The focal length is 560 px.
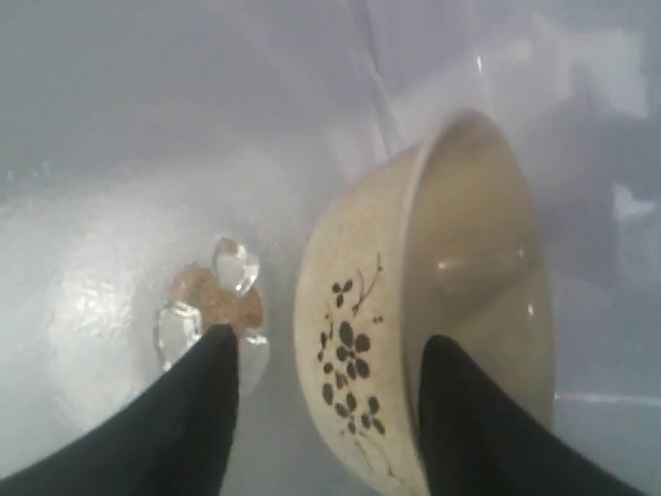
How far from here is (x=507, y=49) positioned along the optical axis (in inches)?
8.65

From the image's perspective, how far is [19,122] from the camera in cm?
12.2

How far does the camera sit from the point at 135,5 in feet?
0.481

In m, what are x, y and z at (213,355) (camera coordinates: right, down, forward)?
(-0.021, 0.019, 0.101)

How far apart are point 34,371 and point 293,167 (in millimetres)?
101

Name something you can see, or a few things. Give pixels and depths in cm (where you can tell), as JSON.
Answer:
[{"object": "cream bowl", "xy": [471, 260], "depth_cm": 20.1}, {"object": "glass turntable", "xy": [179, 333]}]

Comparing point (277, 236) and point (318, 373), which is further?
point (277, 236)

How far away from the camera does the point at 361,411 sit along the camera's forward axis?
11.8cm

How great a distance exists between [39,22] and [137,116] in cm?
3.0

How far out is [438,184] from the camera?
183mm

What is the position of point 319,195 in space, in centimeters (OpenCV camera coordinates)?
(-0.4, -1.9, 20.0)

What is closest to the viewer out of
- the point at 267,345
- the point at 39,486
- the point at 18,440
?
the point at 39,486

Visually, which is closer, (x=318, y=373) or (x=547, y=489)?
(x=547, y=489)

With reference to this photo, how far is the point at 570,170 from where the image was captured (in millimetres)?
225

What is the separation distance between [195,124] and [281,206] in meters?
0.039

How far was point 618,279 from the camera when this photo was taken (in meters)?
0.232

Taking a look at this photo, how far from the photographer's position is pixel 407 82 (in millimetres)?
242

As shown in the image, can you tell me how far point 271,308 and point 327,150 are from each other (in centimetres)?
6.8
